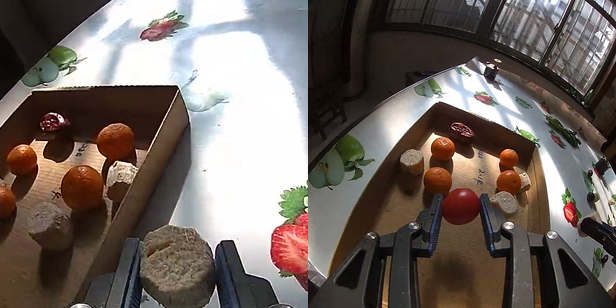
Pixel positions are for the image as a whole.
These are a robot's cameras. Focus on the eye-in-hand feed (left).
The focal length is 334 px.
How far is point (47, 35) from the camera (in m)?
2.02
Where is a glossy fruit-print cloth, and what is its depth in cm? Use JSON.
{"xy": [290, 91], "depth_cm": 28.5}
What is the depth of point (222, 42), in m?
0.38
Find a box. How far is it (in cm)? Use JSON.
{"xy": [165, 135], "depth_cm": 25.6}
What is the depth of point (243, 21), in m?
0.40
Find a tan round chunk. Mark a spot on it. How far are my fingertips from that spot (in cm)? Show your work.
Where the fingertips would meet: pixel (178, 253), depth ≈ 12.9 cm
Tan round chunk: pixel (177, 267), depth ≈ 10.2 cm
Forward = object depth - fingertip depth = 10.2 - 12.9 = -2.7 cm
Right of the fingertips ≈ -0.1 cm
Down from the fingertips ≈ -0.3 cm
Straight-line distance = √(forward² + right² + down²) = √((-2.7)² + (-0.1)² + (-0.3)²) = 2.7 cm
